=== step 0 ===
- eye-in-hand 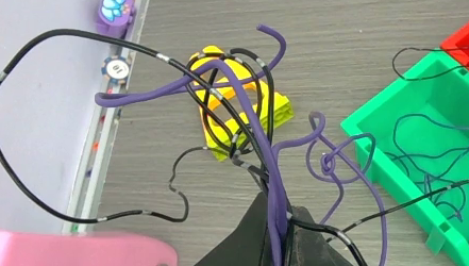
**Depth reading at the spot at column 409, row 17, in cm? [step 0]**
about 52.1 cm

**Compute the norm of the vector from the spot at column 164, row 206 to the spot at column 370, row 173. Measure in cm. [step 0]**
about 21.9 cm

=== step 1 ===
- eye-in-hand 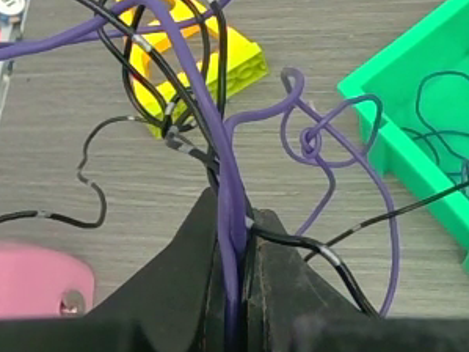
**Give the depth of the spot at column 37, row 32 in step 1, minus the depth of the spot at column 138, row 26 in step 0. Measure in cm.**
-9.5 cm

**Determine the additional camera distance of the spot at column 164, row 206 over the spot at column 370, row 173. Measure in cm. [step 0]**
about 7.3 cm

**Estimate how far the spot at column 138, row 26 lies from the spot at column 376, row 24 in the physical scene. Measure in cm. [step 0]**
about 31.8 cm

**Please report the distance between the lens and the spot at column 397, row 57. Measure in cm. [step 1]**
about 39.5 cm

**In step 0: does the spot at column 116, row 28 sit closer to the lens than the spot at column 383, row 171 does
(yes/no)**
no

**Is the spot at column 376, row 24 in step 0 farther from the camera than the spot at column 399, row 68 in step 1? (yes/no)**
yes

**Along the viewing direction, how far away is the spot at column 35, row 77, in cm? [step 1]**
about 53.9 cm

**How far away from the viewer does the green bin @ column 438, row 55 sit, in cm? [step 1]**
about 43.6 cm

